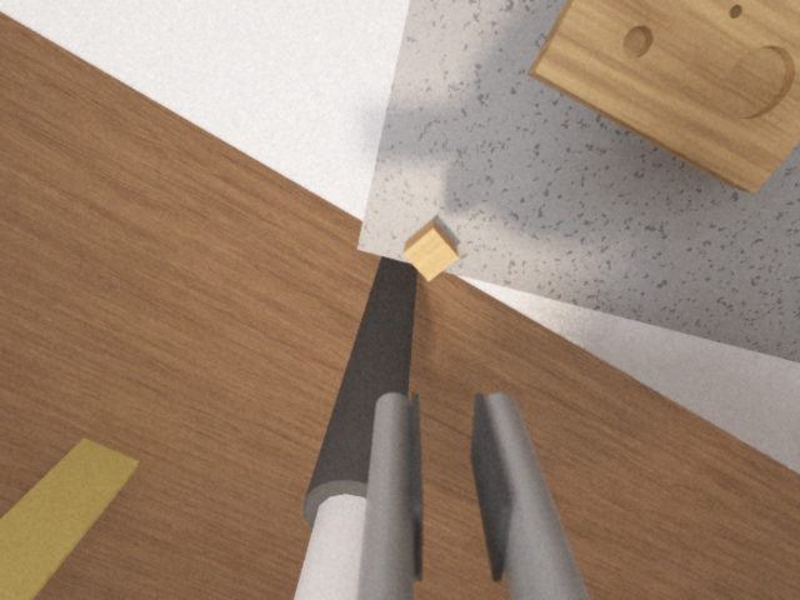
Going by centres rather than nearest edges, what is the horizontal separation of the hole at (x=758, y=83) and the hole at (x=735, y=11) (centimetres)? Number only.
3.8

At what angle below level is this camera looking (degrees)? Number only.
64

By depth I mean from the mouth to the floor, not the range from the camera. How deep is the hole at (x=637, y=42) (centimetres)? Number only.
0.9

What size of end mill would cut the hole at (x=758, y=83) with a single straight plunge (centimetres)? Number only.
3.4

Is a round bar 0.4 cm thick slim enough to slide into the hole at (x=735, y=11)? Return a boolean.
true

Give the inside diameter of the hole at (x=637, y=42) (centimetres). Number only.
1.4

